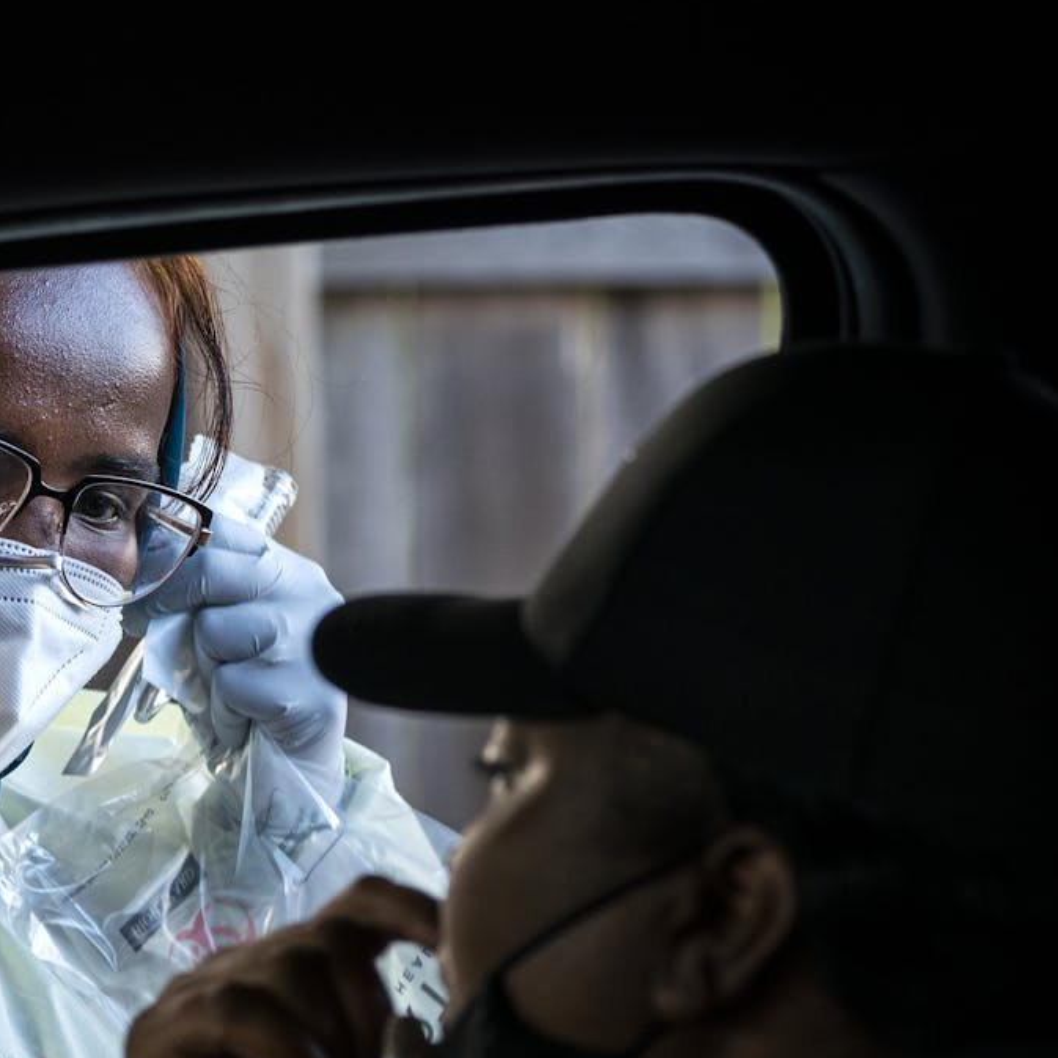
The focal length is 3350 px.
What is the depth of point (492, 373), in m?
1.77
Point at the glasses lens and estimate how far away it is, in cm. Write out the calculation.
Position in the image: (126, 540)
Opposite edges: (63, 568), (200, 505)
Apparent span = sqrt((200 - 63)^2 + (568 - 505)^2) = 151 px
Physical span: about 5.4 cm
Distance = focal length * physical span / apparent span = 3350 * 5.4 / 151 = 119.8 cm
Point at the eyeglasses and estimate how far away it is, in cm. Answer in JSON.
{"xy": [5, 481], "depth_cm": 116.0}
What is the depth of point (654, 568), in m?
0.72
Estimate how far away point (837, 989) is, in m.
0.72
